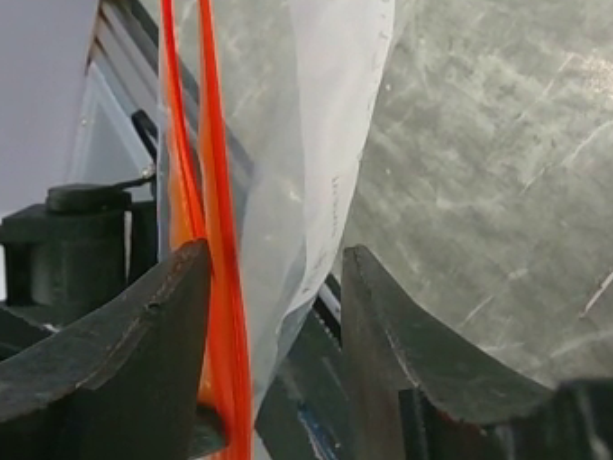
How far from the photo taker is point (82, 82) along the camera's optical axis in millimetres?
728

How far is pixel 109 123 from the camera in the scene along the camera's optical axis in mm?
692

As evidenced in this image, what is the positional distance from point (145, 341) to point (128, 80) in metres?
0.584

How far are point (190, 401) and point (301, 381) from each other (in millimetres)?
330

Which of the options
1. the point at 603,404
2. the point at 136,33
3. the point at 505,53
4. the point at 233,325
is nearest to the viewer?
the point at 603,404

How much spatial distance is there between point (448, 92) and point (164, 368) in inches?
10.15

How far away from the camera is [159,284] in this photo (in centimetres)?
11.8

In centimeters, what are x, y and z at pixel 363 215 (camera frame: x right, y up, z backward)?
(3.1, 0.9, -39.6)

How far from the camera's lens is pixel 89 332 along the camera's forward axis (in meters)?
0.096

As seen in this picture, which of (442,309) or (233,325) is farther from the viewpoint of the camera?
(442,309)

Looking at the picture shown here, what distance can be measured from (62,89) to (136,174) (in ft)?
0.508

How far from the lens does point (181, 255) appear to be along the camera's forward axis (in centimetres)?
13.5

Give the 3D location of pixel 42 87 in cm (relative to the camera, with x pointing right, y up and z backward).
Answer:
(-27.0, 14.6, -70.9)

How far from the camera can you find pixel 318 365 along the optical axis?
44.1 centimetres

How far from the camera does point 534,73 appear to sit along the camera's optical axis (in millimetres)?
295

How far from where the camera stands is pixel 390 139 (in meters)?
0.372

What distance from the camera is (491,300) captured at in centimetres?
32.9

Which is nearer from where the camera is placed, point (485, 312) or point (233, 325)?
point (233, 325)

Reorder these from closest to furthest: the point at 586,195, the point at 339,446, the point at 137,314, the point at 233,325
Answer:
1. the point at 137,314
2. the point at 233,325
3. the point at 586,195
4. the point at 339,446

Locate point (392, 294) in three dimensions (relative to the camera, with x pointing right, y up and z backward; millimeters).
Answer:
(13, -10, -113)

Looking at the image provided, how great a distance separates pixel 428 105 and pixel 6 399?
0.983ft

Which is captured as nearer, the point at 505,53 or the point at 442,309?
the point at 505,53

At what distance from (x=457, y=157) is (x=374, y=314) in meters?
0.245
